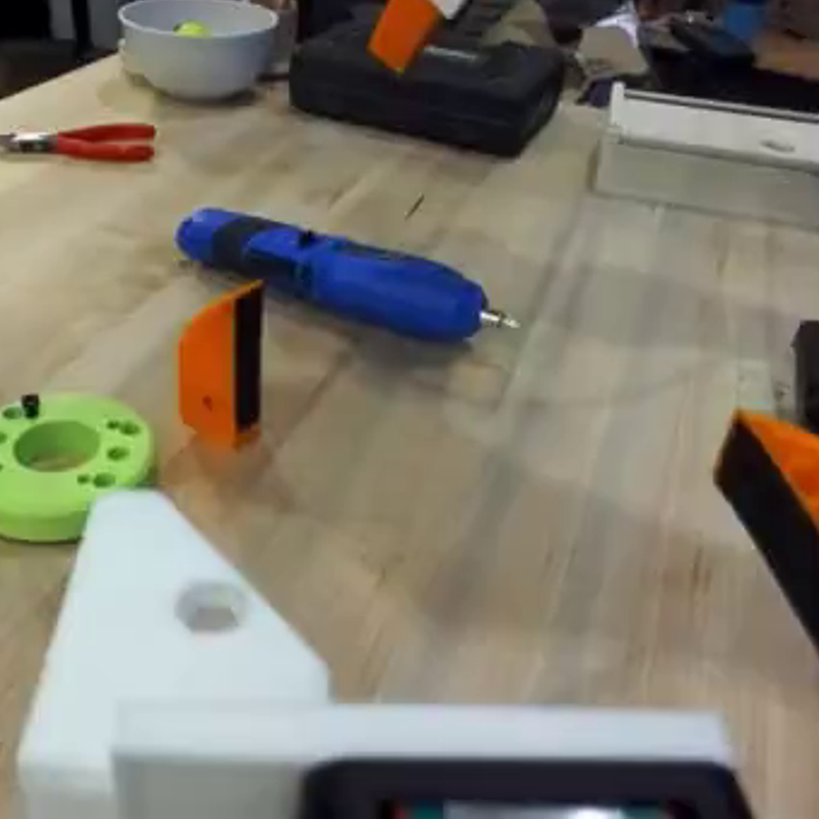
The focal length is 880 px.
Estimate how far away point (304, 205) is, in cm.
67.5
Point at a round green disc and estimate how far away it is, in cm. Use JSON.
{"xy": [34, 466], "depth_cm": 41.3}
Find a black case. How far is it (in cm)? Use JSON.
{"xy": [475, 92], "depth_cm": 75.7}
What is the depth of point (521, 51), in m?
0.85
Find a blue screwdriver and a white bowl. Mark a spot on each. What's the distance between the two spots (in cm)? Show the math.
Blue screwdriver: pixel (393, 290), depth ≈ 50.7 cm
White bowl: pixel (196, 68), depth ≈ 80.7 cm
Difference across the image ≈ 28.6 cm
Depth difference = 80.7 - 50.7 = 30.0 cm
Straight-line distance = √(difference across the image² + depth difference²) = √(28.6² + 30.0²) = 41.4 cm
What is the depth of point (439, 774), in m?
0.10
